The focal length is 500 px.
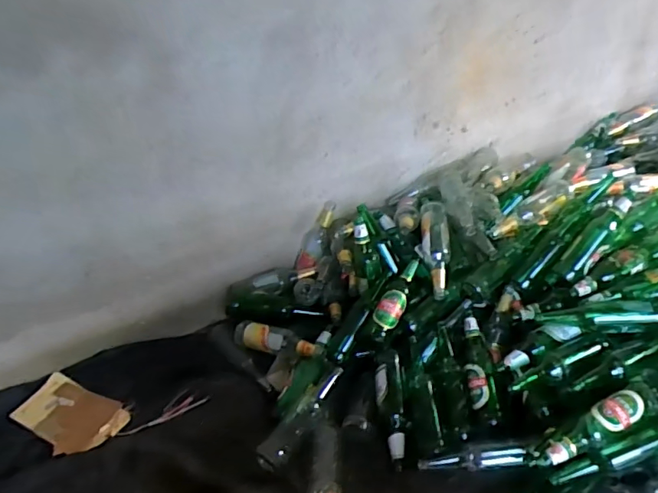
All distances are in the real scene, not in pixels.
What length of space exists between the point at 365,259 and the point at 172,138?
53.1 centimetres

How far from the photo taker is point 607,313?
39.95 inches

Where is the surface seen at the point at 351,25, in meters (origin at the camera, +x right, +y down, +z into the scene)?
(0.053, -0.518, 1.181)

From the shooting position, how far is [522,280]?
1.167 metres

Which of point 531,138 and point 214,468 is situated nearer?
point 214,468

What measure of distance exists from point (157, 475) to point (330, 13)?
1060 mm

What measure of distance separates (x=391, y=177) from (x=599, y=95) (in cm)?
74.7

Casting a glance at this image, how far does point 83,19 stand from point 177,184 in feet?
1.244

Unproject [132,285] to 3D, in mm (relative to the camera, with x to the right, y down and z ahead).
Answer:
(-488, 98, 1306)

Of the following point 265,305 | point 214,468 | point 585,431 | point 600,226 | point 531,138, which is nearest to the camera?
point 585,431

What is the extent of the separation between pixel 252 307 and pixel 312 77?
59.0cm

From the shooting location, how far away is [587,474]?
880mm

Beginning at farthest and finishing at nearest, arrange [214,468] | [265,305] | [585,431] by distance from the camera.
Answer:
[265,305] > [214,468] > [585,431]

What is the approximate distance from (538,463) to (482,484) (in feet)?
0.450

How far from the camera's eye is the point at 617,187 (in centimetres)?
122.9

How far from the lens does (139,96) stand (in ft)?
3.824

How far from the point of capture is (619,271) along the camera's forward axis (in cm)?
105.7

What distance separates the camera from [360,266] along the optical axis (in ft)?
4.073

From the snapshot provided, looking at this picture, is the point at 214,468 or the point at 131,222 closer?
the point at 214,468

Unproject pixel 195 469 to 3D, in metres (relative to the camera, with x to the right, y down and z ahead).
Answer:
(-0.264, 0.447, 1.035)

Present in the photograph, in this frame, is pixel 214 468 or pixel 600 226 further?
pixel 600 226

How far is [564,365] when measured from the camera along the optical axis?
3.129ft

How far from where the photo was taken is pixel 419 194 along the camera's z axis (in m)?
1.435
